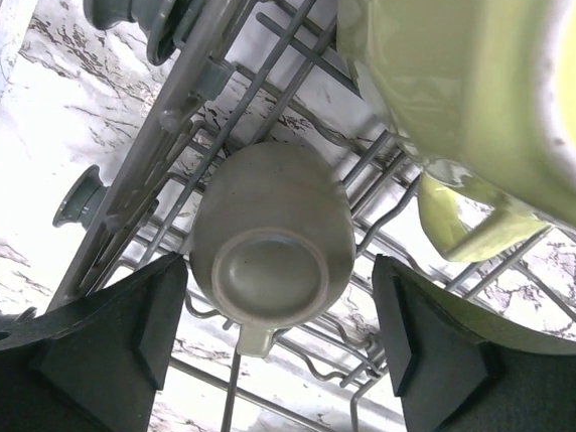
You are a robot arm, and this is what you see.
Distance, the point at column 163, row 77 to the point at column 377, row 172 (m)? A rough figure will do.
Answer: 0.10 metres
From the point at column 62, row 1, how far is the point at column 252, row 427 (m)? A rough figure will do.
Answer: 0.27 metres
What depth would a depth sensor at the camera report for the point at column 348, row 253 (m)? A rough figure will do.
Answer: 0.14 metres
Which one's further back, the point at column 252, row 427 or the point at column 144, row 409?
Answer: the point at column 252, row 427
